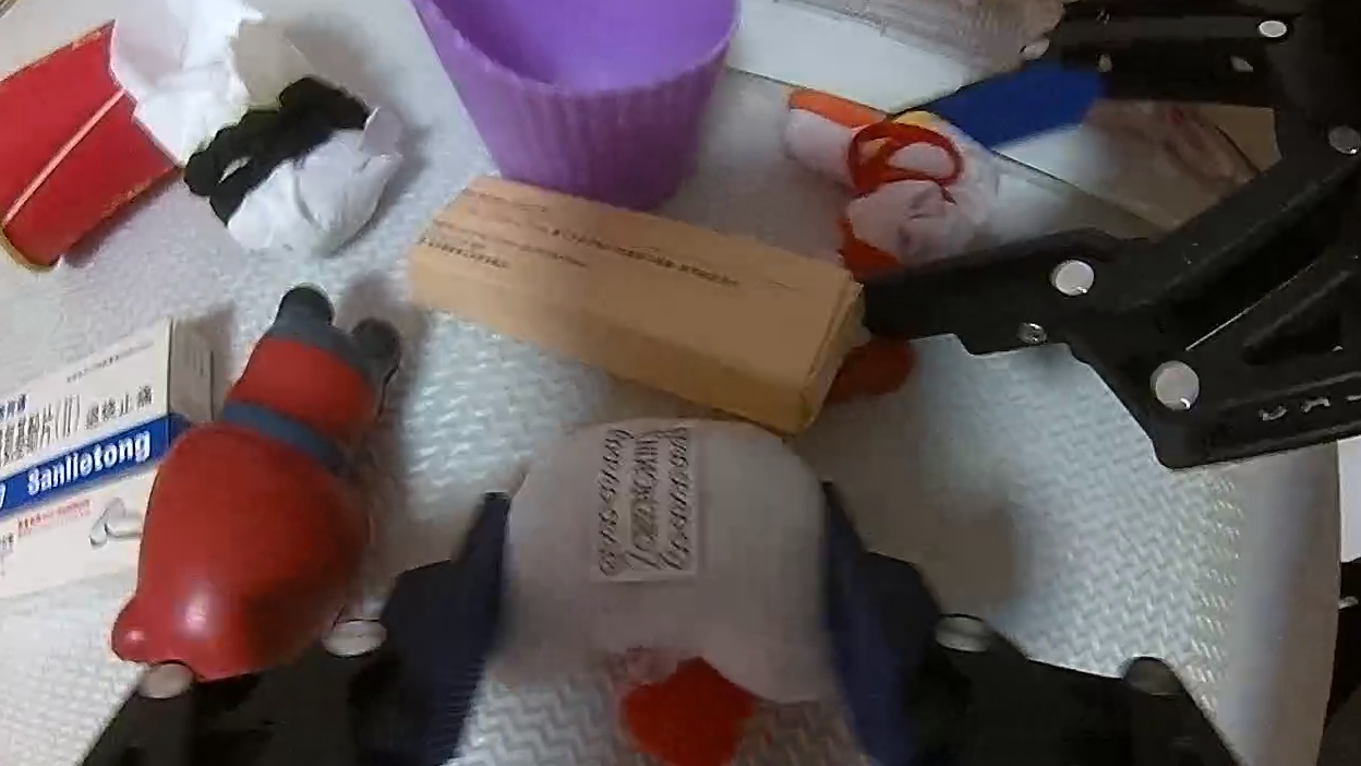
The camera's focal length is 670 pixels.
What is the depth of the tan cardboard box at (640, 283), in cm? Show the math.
Actual span ≈ 3.2 cm
Edges: (610, 377), (662, 217)
Span in the image = √((662 − 610)² + (377 − 217)²) = 168 px
Depth = focal length × actual span ÷ span in the image = 670 × 3.2 ÷ 168 = 12.8 cm
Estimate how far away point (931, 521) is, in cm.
12.3
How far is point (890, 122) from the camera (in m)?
0.140
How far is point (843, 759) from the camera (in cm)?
10.3
